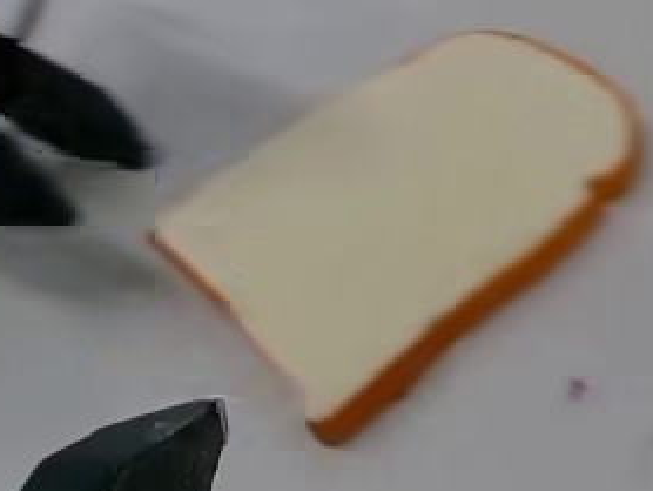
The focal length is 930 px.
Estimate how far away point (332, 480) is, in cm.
23.6
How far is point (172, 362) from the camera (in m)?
0.272
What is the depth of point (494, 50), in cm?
30.6
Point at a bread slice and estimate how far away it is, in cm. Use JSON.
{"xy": [379, 175], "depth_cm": 28.5}
